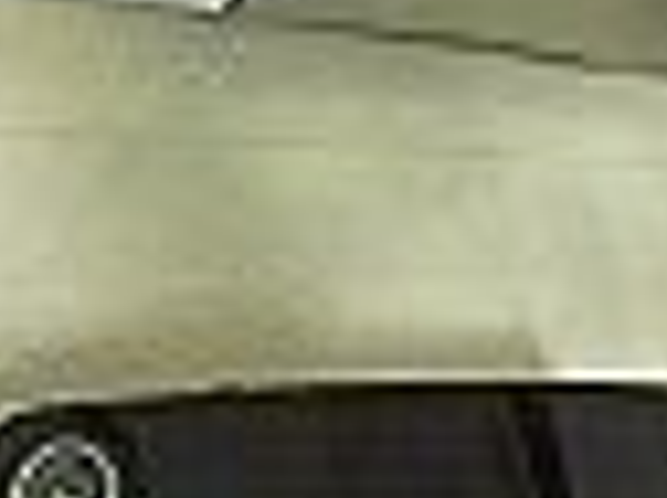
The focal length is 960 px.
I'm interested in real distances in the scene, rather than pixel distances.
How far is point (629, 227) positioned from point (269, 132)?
1.682 ft

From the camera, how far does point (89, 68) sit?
975 millimetres

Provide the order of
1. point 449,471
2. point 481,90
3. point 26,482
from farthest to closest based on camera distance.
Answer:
point 481,90, point 449,471, point 26,482

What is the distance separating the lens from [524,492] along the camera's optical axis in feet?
2.469

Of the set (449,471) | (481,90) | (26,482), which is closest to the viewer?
(26,482)

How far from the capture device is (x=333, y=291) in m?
1.024

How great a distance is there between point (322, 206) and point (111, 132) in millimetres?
230

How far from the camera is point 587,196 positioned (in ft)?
4.019

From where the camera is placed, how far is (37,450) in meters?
0.577

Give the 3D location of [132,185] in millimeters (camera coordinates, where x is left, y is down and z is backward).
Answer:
(192, -64, -962)

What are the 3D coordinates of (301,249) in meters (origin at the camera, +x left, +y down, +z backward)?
(0.031, -0.001, -1.021)

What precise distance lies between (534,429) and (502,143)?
511mm

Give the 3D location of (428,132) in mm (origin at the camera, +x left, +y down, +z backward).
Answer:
(-115, -140, -1139)

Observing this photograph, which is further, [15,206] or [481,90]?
[481,90]

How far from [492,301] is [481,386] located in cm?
33.0

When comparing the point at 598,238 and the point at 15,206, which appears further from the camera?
the point at 598,238

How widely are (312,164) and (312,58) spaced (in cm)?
13.2

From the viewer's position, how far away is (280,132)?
3.440 feet

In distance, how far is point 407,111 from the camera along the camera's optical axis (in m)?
1.136

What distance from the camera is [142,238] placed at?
3.120 ft

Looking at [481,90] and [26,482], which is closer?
[26,482]

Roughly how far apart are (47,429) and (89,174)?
404 mm

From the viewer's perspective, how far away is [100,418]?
60.7 centimetres
